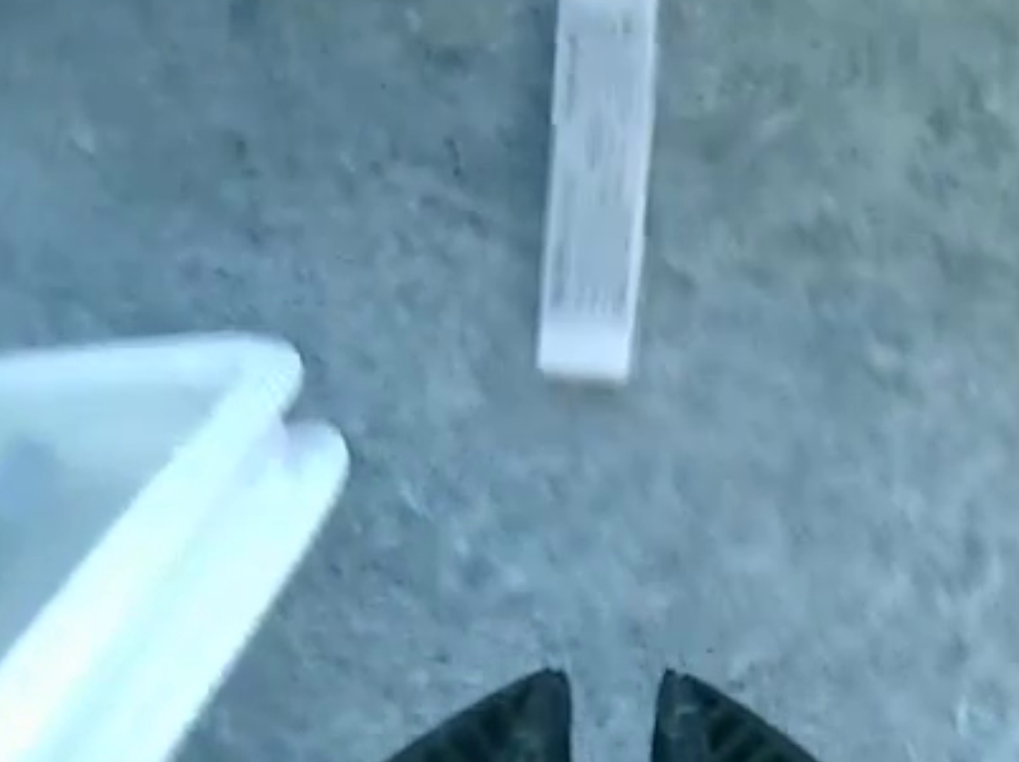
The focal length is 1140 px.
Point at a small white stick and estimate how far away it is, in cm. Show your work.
Position in the image: (595, 179)
Opposite edges: (551, 175), (647, 181)
Span in the image = √((647 − 551)² + (181 − 175)²) = 96 px
Actual span ≈ 1.7 cm
Distance from the camera = focal length × actual span ÷ span in the image = 1140 × 1.7 ÷ 96 = 20.2 cm
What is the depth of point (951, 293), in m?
0.20
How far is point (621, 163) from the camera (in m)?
0.20
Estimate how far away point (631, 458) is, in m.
0.20
